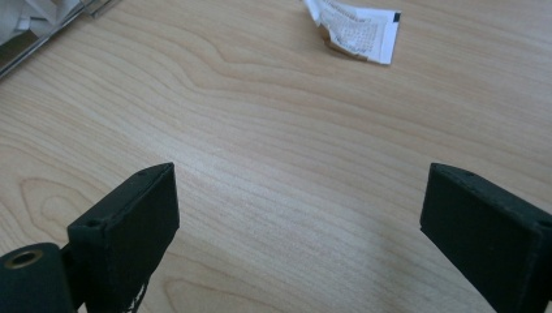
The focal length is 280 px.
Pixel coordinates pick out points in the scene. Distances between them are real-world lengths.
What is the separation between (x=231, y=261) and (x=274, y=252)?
19mm

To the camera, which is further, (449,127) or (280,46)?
(280,46)

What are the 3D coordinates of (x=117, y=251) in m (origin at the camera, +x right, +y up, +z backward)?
(-0.034, -0.020, -0.060)

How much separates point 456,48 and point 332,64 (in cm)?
7.4

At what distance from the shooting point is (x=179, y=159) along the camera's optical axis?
0.146m

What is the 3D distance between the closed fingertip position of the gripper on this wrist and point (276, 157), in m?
0.031

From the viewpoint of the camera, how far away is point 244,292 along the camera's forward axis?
11.4cm

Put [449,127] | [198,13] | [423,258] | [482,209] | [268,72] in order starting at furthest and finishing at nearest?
[198,13] > [268,72] > [449,127] > [423,258] > [482,209]

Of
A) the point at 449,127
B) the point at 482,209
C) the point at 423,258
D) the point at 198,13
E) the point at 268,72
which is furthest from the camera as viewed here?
the point at 198,13

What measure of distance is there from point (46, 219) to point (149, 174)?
94 millimetres

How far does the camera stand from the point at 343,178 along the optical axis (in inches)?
5.26

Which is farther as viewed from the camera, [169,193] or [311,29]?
[311,29]

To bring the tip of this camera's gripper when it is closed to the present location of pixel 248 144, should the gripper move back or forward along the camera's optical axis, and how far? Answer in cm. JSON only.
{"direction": "forward", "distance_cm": 3.4}

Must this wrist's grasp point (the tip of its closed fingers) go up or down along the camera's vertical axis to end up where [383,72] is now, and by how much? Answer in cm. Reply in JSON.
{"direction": "up", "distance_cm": 5.5}

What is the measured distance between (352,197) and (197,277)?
0.076 meters

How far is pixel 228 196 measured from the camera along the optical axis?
13.4 cm

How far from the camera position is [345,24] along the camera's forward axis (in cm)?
17.7

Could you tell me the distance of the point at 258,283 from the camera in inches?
4.54

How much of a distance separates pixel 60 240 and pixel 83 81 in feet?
0.335

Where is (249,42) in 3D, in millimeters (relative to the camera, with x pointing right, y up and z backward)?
(-17, 74, -184)

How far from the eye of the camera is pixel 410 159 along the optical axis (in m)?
0.136

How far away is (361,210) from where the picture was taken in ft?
0.413

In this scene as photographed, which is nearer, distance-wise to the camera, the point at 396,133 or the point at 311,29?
the point at 396,133

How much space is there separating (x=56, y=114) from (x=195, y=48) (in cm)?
9.2

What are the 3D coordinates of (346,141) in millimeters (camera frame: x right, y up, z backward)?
(36, 7, -143)

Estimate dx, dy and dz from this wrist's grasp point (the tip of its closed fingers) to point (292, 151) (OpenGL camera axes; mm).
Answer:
(0, 9, -30)

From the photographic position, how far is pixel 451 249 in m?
0.080
